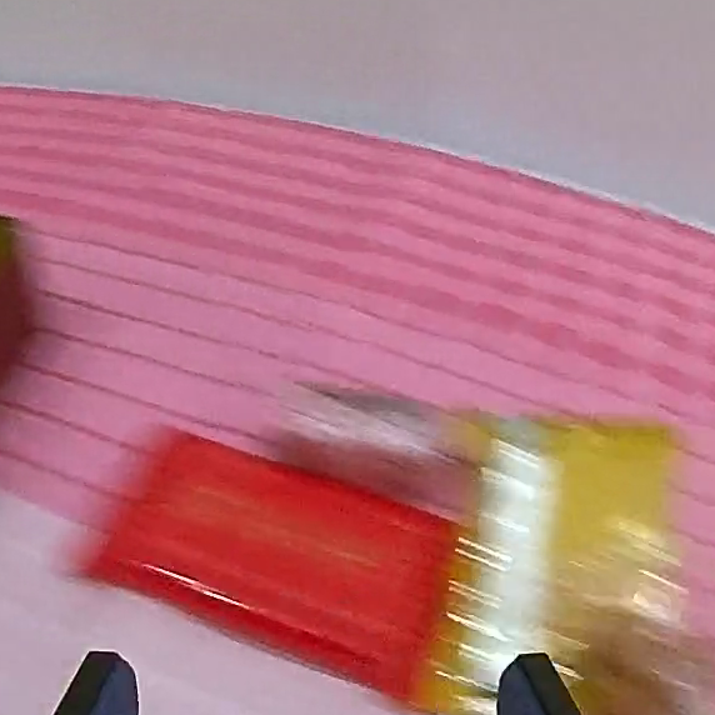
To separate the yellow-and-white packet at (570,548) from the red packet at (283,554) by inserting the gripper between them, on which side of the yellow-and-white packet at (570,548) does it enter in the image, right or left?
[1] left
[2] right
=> [1] left
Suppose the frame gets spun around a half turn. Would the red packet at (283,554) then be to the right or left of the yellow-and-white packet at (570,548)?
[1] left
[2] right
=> [2] right
